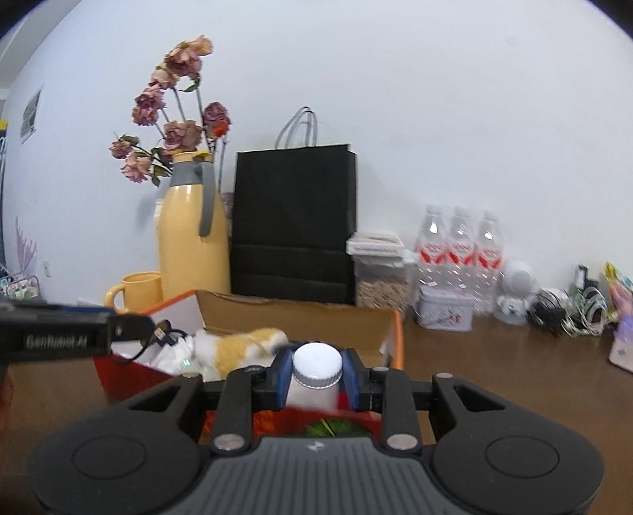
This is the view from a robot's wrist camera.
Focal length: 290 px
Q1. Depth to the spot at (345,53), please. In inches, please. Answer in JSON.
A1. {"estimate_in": 21.1}

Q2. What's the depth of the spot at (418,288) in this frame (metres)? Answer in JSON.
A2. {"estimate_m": 0.555}

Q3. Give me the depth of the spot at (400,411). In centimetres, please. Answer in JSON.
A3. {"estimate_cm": 6.9}

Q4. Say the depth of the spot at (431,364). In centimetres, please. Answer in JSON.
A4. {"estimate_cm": 38.4}

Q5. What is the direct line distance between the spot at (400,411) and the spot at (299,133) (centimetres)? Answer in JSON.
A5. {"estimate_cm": 67.3}

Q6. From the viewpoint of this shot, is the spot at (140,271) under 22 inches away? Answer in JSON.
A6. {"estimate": false}

